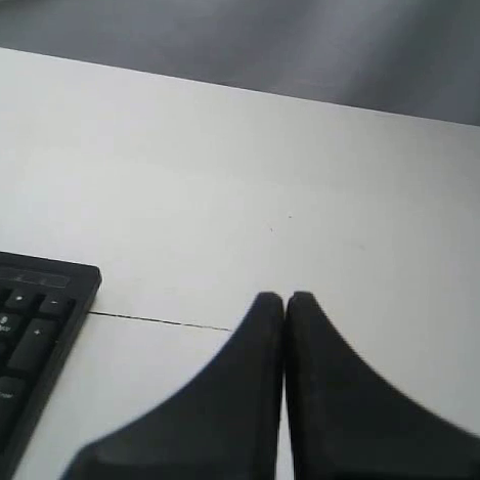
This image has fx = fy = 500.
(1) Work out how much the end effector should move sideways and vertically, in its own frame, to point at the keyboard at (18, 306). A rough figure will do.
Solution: 15 centimetres left, 8 centimetres down.
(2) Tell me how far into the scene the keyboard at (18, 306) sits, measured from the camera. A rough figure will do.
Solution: Around 29 centimetres.
